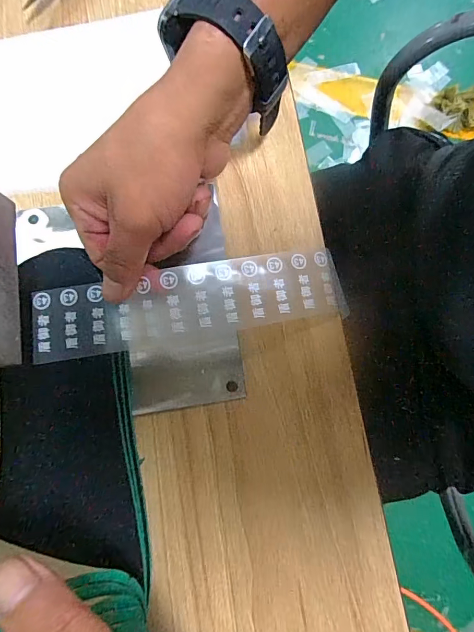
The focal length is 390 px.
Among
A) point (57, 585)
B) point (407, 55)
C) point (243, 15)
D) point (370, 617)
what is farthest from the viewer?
point (407, 55)

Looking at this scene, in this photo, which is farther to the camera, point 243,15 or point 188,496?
point 188,496

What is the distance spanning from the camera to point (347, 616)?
8.69 inches

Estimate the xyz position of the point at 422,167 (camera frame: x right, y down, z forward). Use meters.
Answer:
(0.221, -0.177, 0.437)

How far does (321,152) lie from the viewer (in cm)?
107.9

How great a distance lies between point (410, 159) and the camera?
0.446m

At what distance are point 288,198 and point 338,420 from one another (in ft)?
0.484

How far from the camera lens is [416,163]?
0.441 m

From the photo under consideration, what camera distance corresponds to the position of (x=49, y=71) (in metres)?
0.284

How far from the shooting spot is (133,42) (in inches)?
11.12

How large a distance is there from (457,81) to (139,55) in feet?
3.654

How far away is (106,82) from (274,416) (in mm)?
278

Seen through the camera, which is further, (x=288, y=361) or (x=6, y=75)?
(x=6, y=75)

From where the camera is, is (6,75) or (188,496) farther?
(6,75)

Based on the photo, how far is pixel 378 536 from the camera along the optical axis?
22.7cm

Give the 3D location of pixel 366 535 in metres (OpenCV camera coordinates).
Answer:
(0.076, 0.127, 0.227)

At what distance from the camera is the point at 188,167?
7.35 inches

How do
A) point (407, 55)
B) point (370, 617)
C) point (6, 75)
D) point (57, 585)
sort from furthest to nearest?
point (407, 55) > point (6, 75) > point (370, 617) > point (57, 585)

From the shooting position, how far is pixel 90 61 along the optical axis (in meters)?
0.286

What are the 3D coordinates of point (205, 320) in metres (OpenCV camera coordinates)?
(-0.018, 0.002, 0.228)

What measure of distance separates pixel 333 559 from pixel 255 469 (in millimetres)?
67

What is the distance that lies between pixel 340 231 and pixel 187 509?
0.344m

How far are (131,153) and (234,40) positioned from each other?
7.0 centimetres
